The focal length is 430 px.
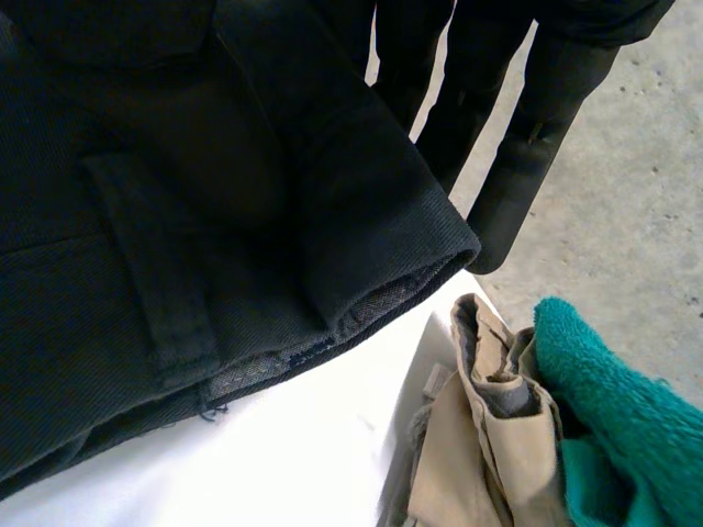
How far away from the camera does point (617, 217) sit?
1.715ft

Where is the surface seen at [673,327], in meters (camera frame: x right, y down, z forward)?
(0.410, 0.085, 0.539)

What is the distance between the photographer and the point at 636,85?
475mm

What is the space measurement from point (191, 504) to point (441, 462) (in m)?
0.12

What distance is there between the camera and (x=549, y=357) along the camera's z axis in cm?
24.9

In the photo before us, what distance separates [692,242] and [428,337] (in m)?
0.36

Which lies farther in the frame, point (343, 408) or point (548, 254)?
point (548, 254)

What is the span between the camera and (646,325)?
0.55m

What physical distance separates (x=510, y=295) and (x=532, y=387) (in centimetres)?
40.4

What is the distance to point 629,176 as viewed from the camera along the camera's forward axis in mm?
504

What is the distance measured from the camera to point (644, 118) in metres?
0.48

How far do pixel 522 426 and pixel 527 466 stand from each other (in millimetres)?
16

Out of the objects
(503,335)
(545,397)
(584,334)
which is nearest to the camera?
(545,397)

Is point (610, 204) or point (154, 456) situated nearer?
point (154, 456)

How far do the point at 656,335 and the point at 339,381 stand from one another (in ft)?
1.62

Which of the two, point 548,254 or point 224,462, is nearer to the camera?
point 224,462

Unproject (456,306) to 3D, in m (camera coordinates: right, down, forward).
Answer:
(0.089, 0.039, 0.356)

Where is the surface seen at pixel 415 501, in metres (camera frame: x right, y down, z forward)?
(0.033, 0.117, 0.209)

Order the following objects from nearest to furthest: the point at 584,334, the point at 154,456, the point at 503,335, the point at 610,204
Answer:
the point at 154,456
the point at 584,334
the point at 503,335
the point at 610,204

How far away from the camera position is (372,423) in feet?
0.87

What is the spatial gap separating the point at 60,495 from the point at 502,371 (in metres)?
0.22

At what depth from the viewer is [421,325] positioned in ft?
1.28

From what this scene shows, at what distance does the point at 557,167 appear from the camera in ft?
1.74
